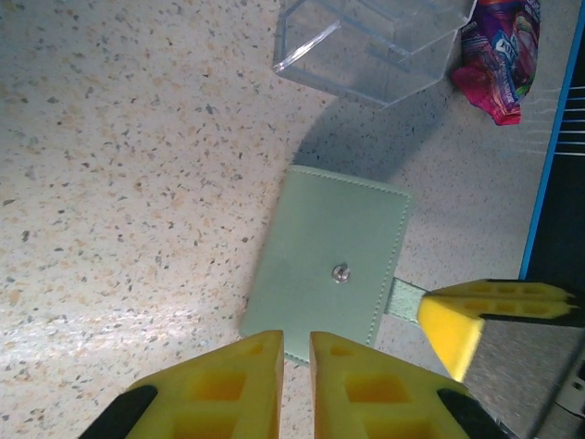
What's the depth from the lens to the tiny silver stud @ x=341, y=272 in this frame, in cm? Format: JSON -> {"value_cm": 19.4}
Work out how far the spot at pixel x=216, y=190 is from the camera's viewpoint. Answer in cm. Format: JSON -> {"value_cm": 19.1}
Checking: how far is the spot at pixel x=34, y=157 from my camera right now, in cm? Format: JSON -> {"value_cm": 13.7}
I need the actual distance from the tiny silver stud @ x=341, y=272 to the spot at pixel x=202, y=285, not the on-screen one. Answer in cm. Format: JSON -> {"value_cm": 7.6}
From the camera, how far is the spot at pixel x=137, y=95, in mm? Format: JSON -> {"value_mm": 157}
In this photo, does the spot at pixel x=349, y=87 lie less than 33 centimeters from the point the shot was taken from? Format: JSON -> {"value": true}
